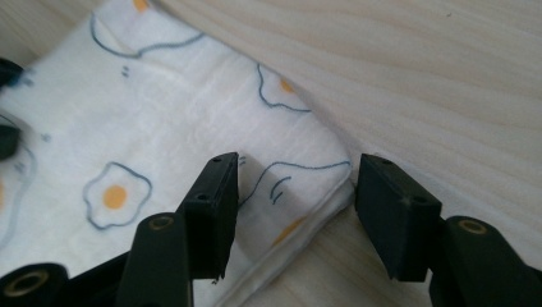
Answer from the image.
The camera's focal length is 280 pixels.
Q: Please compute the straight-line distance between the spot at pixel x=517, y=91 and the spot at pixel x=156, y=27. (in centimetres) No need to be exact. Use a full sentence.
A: The segment joining the spot at pixel x=517, y=91 and the spot at pixel x=156, y=27 has a length of 15 cm.
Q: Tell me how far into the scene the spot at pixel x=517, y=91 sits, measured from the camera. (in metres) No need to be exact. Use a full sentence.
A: From the lens, the spot at pixel x=517, y=91 is about 0.11 m away.
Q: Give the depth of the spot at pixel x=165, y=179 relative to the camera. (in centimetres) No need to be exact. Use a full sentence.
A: Looking through the camera, the spot at pixel x=165, y=179 is about 10 cm away.
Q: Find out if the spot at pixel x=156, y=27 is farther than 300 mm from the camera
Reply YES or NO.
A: NO
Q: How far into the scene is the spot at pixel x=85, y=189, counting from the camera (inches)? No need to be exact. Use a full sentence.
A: The spot at pixel x=85, y=189 has a depth from the camera of 4 in.
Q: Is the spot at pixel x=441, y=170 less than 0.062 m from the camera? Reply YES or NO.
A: NO
